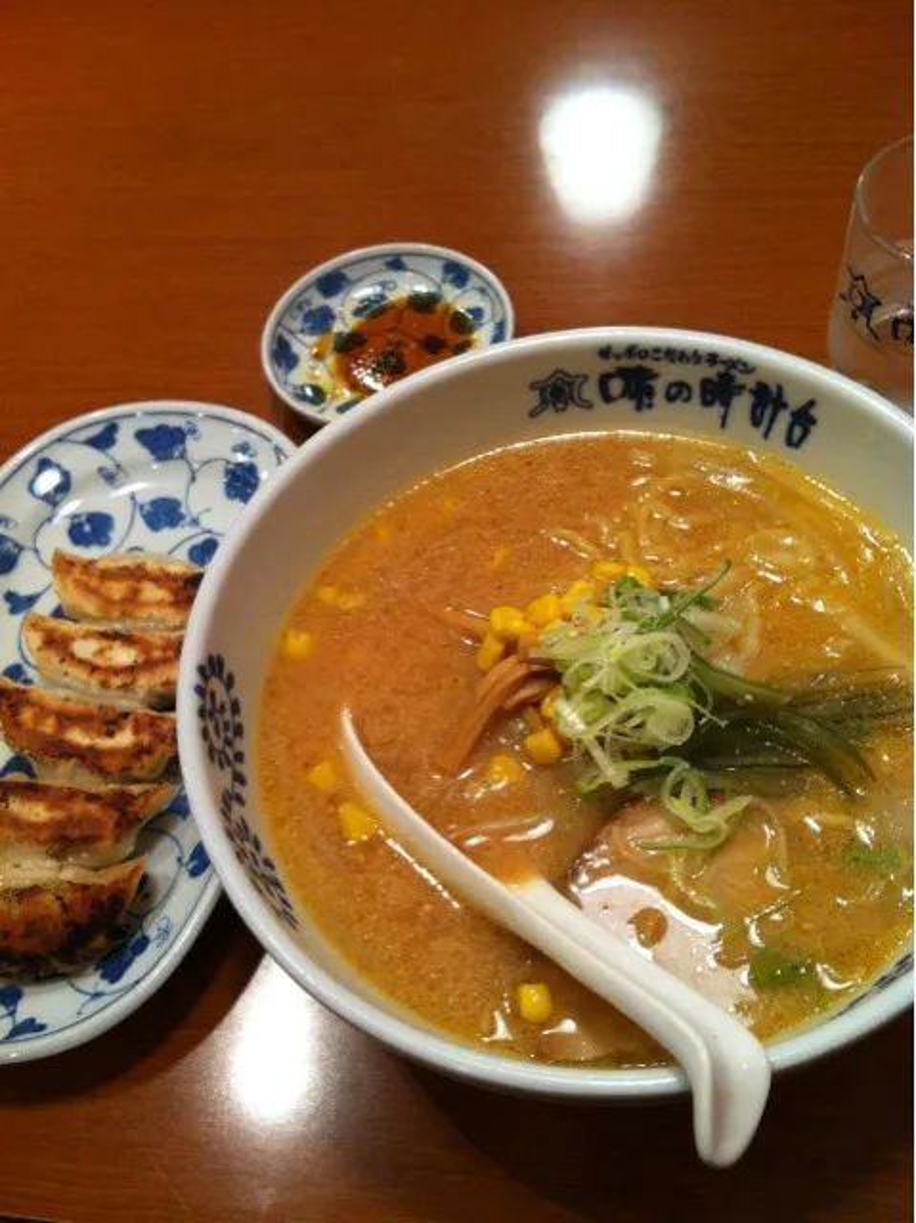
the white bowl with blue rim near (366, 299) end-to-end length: 9.6 centimeters
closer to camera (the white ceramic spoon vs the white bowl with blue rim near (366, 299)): The white ceramic spoon
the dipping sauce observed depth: 63.5 centimeters
